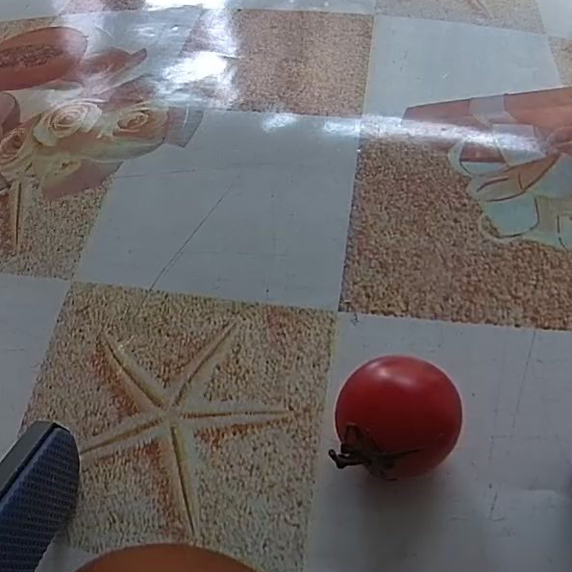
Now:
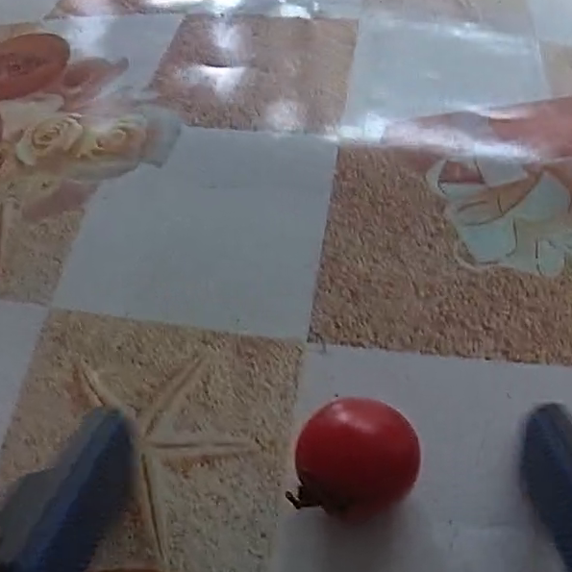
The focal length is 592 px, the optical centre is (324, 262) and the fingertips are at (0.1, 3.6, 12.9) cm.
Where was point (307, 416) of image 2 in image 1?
[344, 376]
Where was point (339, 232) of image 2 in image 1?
[366, 207]
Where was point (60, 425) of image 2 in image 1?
[83, 398]
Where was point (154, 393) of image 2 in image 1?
[182, 363]
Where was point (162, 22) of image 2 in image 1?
[179, 16]
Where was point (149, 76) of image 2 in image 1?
[168, 65]
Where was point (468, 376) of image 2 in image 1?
[500, 342]
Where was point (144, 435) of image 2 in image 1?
[173, 405]
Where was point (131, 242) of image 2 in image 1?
[155, 218]
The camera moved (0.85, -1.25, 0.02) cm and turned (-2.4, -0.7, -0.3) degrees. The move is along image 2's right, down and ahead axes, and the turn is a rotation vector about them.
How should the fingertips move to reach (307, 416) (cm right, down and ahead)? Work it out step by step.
In image 1: (344, 376)
Lens distortion: small
Without the rotation = (344, 376) rotated by (2.4, 0.7, 0.3) degrees = (351, 351)
Shift in y = 351 - 416 = -65 px
Pixels from centre = 351 - 262 = 89 px
Depth = (focal length × move down - pixels from centre × move ahead) / shift = (592 × (-1.25) - 89 × 0.02) / (-65) = (-740 - 1.78) / (-65) = -741.78 / (-65) = 11.4 cm
Right of the camera = (x - centre x) × depth / focal length = (307 - 324) × 11.4 / 592 = -0.3 cm
Down from the camera = (y - centre y) × depth / focal length = (416 - 262) × 11.4 / 592 = 3.0 cm
Offset = (right, down, depth) - fingertips = (-0.3, 3.0, 11.4) - (0.1, 3.6, 12.9) = (-0.4, -0.6, -1.5) cm
Is that point where the fingertips would close? yes
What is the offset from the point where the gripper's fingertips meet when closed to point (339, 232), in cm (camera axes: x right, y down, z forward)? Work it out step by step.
In image 1: (366, 207)
Lens distortion: small
Without the rotation = (366, 207) rotated by (2.4, 0.7, 0.3) degrees = (374, 182)
Shift in y = 182 - 232 = -50 px
Pixels from centre = 182 - 262 = -80 px
Depth = (focal length × move down - pixels from centre × move ahead) / shift = (592 × (-1.25) - (-80) × 0.02) / (-50) = (-740 - (-1.6)) / (-50) = -738.4 / (-50) = 14.8 cm
Right of the camera = (x - centre x) × depth / focal length = (339 - 324) × 14.8 / 592 = 0.4 cm
Down from the camera = (y - centre y) × depth / focal length = (232 - 262) × 14.8 / 592 = -0.8 cm
Offset = (right, down, depth) - fingertips = (0.4, -0.8, 14.8) - (0.1, 3.6, 12.9) = (0.3, -4.4, 1.9) cm
Is that point where the fingertips would close? no
